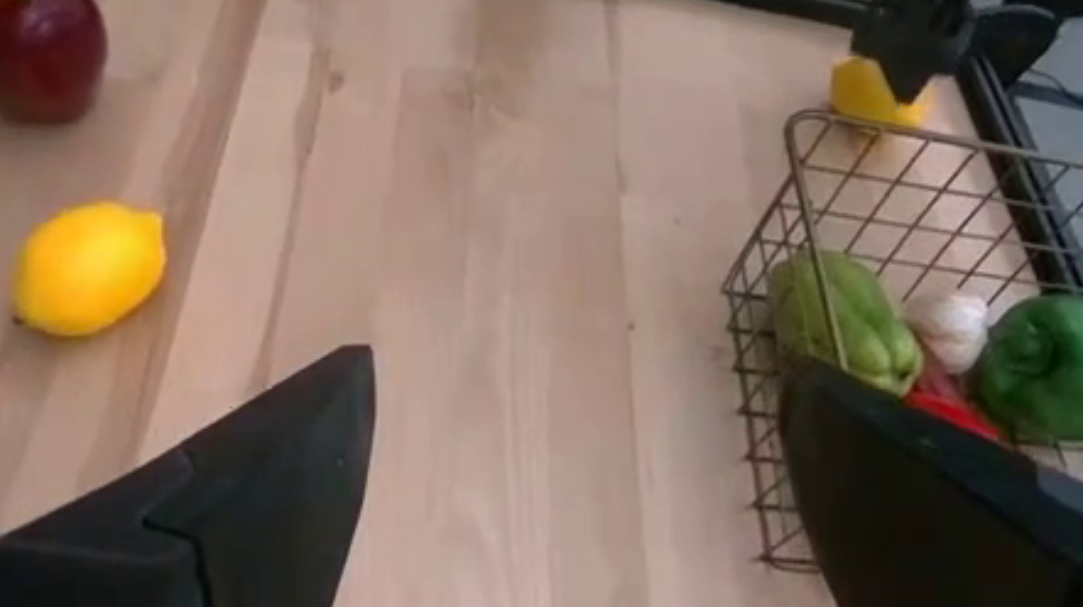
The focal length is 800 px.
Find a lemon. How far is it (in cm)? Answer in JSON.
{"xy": [91, 263], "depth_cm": 34.3}
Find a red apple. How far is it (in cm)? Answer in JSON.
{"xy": [20, 11], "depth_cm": 37.1}
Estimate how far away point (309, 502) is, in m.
0.079
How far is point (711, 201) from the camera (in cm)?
50.8
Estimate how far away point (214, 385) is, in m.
0.372
